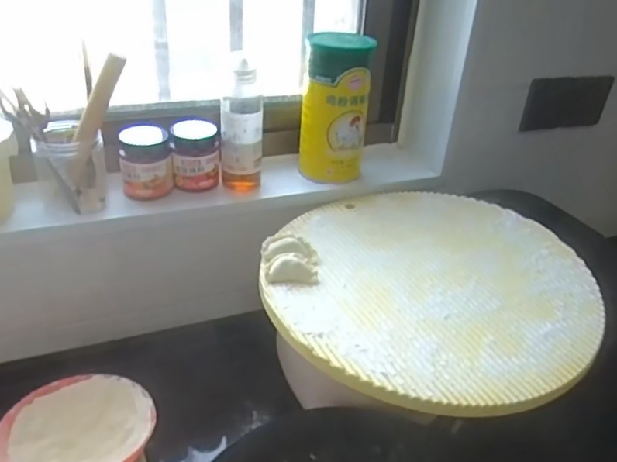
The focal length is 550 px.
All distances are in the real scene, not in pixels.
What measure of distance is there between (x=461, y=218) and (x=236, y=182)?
330 mm

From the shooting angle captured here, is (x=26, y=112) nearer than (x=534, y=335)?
No

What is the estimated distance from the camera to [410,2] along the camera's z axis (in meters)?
0.858

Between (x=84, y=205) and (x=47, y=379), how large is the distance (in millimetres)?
263

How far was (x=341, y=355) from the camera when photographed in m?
0.549

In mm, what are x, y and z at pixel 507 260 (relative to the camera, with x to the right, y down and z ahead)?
(251, 37, 693)

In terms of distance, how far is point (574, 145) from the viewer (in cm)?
99.5

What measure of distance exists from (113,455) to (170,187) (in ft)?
1.154

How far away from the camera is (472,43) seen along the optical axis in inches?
30.86

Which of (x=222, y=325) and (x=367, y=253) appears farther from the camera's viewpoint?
(x=222, y=325)

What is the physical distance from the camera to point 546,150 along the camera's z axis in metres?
0.964

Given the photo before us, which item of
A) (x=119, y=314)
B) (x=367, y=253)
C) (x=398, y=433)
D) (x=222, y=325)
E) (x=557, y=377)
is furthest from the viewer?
(x=119, y=314)

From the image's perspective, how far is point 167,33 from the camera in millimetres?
873

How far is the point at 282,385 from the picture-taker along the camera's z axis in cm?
74.7

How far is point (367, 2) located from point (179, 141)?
0.363 meters

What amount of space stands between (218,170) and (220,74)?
23.3 centimetres

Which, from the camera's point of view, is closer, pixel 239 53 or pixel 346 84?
pixel 346 84

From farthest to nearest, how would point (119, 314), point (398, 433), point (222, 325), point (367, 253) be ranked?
point (119, 314), point (222, 325), point (367, 253), point (398, 433)

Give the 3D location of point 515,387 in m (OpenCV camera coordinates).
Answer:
(0.201, 0.152, 0.531)

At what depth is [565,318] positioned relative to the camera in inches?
23.98

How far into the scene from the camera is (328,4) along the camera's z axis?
3.050 feet

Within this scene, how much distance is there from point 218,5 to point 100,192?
1.246 ft

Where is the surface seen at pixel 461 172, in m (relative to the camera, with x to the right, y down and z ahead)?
(0.261, -0.100, 0.936)
